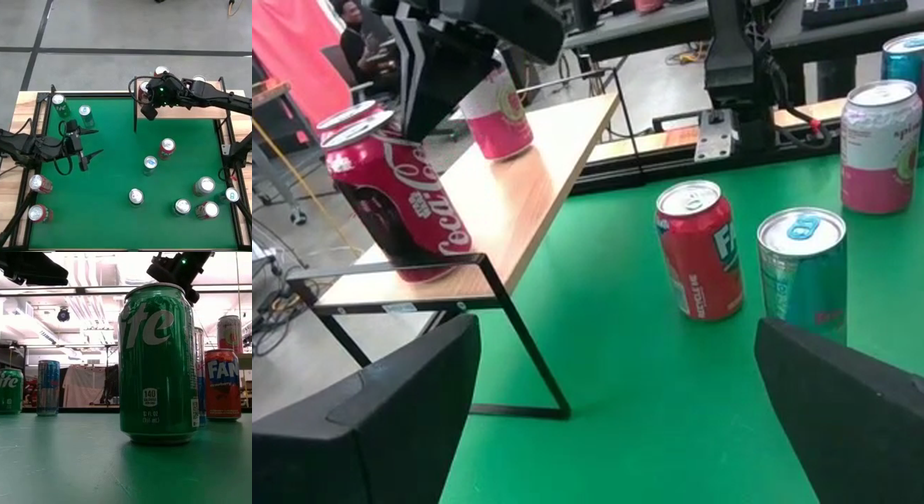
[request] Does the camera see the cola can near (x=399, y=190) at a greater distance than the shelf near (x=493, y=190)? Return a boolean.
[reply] False
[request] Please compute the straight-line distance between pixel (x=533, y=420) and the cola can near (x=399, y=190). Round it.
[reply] Looks like 0.23 m.
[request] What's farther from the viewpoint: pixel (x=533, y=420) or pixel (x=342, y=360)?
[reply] It's pixel (x=342, y=360).
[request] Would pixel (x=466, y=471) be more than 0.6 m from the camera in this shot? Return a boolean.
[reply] False
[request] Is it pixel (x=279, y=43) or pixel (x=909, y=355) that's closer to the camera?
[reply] Pixel (x=909, y=355).
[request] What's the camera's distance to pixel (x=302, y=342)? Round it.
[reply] Roughly 2.32 m from the viewpoint.
